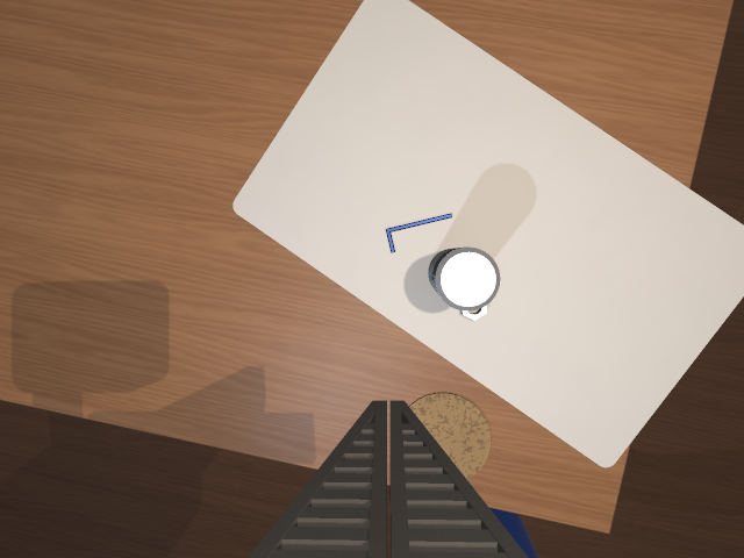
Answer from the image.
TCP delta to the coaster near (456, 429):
right 77mm, down 203mm and forward 358mm
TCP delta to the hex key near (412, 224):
right 26mm, up 20mm and forward 394mm
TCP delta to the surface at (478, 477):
right 103mm, down 258mm and forward 353mm
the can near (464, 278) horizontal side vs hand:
right
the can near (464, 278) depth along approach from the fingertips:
256mm
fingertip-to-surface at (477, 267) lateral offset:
right 73mm
